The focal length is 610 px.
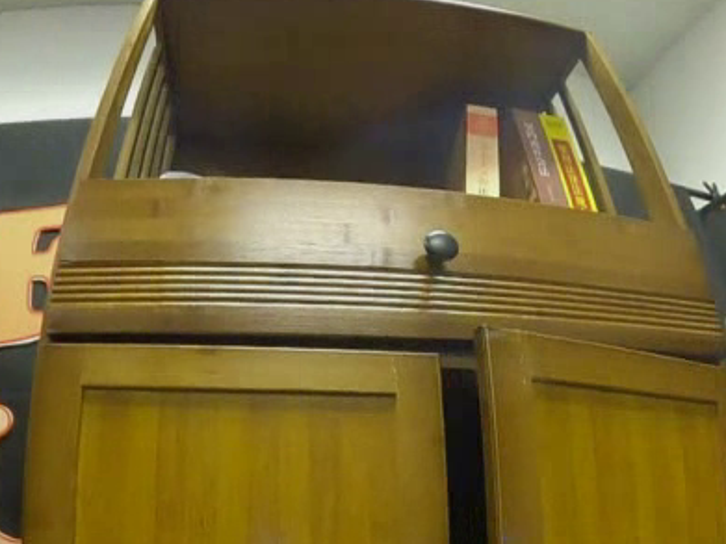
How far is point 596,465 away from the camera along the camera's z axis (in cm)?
36.9

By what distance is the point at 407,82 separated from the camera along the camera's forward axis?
0.867 metres

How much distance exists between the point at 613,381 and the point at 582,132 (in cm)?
49.3

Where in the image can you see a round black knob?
[442, 246]

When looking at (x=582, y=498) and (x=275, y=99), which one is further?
(x=275, y=99)

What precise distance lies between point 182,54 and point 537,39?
502 millimetres

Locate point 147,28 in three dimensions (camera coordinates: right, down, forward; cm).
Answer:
(-25.3, -36.2, 65.6)

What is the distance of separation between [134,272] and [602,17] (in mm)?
2344

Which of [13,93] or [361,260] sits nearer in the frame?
[361,260]

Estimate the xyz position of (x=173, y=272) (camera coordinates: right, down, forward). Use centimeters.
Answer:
(-13.3, -0.4, 40.9)

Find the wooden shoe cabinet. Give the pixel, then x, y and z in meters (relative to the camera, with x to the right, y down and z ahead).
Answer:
[368, 290], at (0.004, 0.015, 0.426)

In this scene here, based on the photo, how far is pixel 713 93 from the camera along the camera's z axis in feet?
5.903

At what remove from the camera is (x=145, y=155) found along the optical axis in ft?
2.331

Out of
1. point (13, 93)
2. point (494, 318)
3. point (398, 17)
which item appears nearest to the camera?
point (494, 318)

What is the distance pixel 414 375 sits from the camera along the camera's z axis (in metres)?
0.397

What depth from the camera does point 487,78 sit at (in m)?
0.851

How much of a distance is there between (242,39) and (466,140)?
35.5cm

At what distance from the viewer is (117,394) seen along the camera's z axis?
1.146ft

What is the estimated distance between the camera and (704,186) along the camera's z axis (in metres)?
1.417
